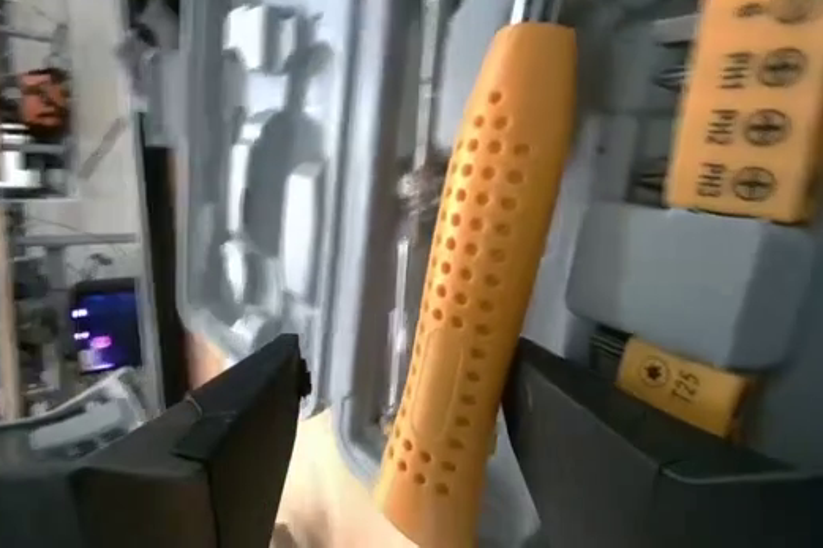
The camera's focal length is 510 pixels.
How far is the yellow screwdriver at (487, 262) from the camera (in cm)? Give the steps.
Physical size: about 1.9 cm
Opposite edges: (431, 249), (534, 274)
Apparent size = sqrt((534 - 431)^2 + (274 - 249)^2) = 106 px
Distance = focal length * physical size / apparent size = 510 * 1.9 / 106 = 9.1 cm
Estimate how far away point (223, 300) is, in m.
0.22
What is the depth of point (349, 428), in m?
0.15
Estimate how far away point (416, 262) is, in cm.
12.6
